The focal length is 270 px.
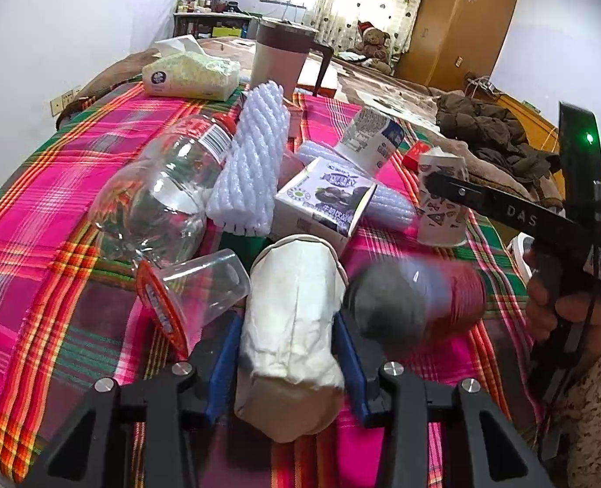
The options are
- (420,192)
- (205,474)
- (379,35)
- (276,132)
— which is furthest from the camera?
(379,35)

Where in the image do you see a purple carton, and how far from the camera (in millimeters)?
[326,200], 159 millimeters

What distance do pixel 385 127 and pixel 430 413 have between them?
21.6 centimetres

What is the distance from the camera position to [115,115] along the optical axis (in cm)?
24.9

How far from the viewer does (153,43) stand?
1.380 m

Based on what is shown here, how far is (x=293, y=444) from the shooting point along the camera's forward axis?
0.306 ft

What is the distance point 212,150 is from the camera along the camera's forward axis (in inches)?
5.20

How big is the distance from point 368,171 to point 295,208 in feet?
0.357

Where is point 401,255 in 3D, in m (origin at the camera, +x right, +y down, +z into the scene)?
(0.079, 0.008, 0.201)

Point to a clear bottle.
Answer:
(158, 200)

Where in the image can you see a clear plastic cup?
(199,291)

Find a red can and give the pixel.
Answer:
[417,296]

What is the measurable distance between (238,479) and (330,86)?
554 mm

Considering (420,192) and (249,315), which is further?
(420,192)

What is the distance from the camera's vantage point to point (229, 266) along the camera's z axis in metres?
0.106

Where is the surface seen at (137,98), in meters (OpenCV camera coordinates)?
(-0.231, -0.214, 0.295)

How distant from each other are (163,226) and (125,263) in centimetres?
5.4

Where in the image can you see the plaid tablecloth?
[28,252]

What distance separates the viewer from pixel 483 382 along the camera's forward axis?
13.5 centimetres

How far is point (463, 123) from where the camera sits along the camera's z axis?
30.83 inches

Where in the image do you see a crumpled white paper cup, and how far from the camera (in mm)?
(290, 318), 99 mm

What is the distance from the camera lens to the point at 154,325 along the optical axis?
11.4cm

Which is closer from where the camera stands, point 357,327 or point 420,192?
point 357,327
